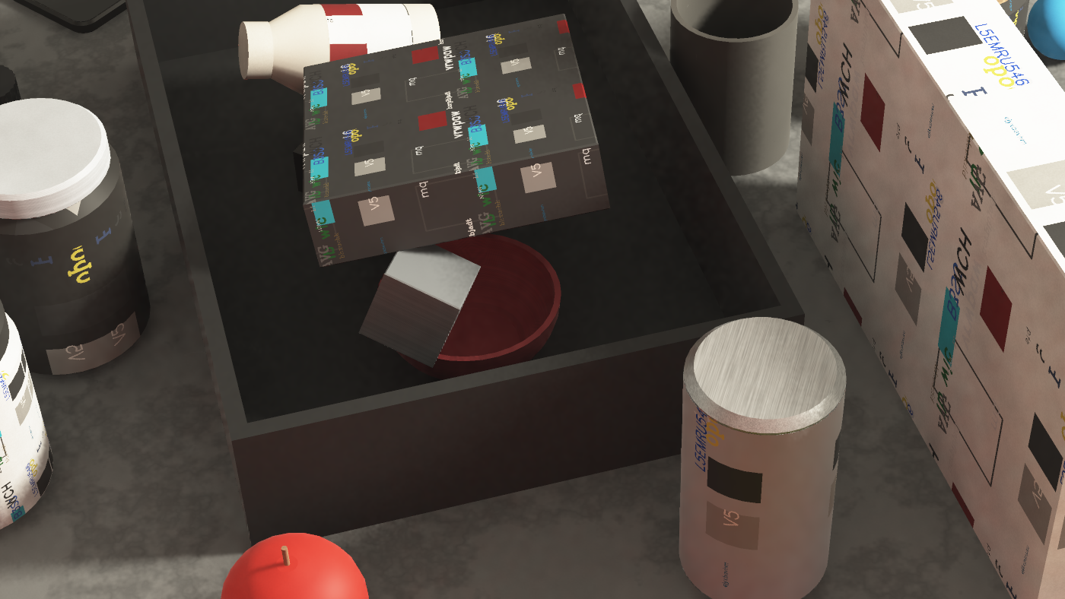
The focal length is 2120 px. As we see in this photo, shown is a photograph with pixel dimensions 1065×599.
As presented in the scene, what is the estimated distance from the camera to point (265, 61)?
3.608 ft

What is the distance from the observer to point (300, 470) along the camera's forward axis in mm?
929

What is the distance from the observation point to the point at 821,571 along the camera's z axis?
3.036 feet

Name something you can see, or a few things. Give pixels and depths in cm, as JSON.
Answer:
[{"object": "jar", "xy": [66, 239], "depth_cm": 97.8}, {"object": "can", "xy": [759, 458], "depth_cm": 85.0}]

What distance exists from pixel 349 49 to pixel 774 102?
0.223 m

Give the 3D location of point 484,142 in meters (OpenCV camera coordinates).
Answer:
(-0.022, -0.072, 0.973)

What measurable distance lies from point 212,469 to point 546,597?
17.5 centimetres

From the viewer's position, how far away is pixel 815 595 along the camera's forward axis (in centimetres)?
92.9

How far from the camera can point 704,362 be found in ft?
2.834

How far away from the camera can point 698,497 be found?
887mm

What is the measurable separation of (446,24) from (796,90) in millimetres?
208

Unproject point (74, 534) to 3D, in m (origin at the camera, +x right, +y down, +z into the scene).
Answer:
(-0.209, 0.107, 0.968)

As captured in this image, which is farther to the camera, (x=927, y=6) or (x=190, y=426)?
(x=190, y=426)

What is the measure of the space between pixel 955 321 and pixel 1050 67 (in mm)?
324

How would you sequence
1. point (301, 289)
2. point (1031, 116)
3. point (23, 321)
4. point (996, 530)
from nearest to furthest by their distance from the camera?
point (1031, 116)
point (996, 530)
point (23, 321)
point (301, 289)

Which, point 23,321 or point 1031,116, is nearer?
point 1031,116

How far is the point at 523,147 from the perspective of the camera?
3.157 feet

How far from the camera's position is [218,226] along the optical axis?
1113 mm
